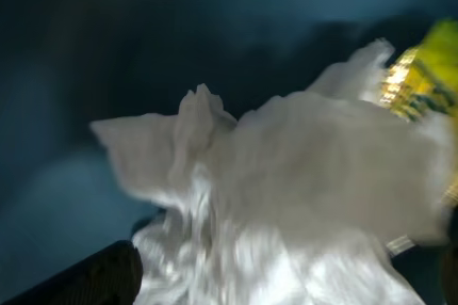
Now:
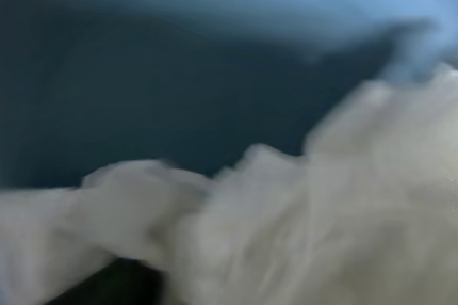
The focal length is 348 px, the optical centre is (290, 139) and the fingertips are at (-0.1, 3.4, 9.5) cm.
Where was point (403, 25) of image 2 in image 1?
[341, 17]
